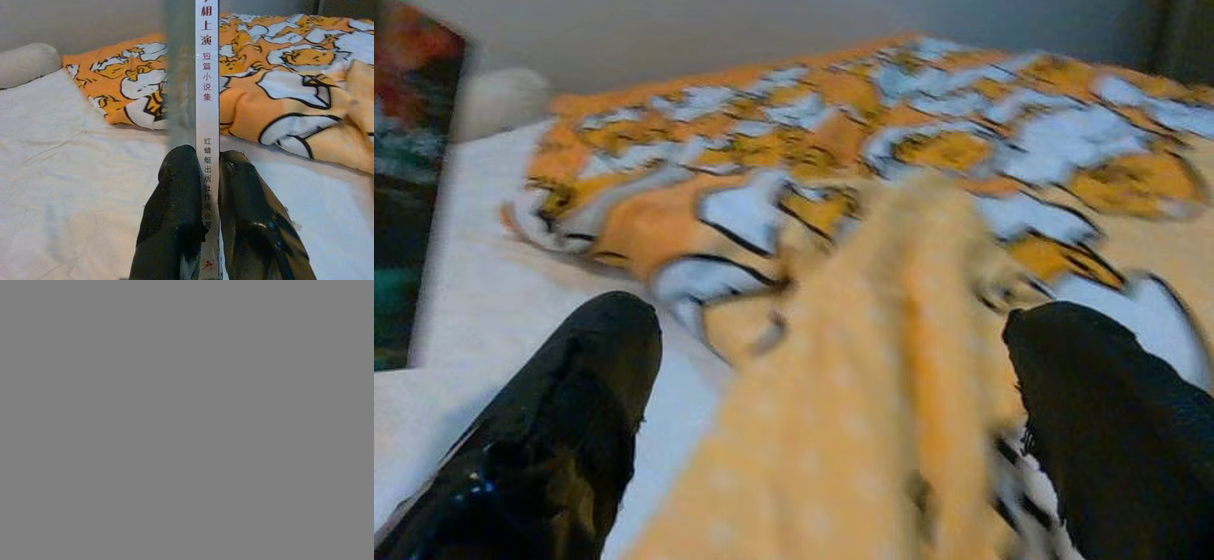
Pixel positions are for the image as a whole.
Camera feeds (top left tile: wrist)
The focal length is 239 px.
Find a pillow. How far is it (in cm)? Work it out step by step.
Pixel: (27, 62)
Edges: (22, 46), (32, 80)
Size in pixels = sqrt((32 - 22)^2 + (80 - 46)^2) = 35 px
Physical size ≈ 13.7 cm
Depth = focal length * physical size / size in pixels = 239 * 13.7 / 35 = 93.6 cm
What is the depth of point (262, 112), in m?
0.350
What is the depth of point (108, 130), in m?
0.496
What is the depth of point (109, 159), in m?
0.421
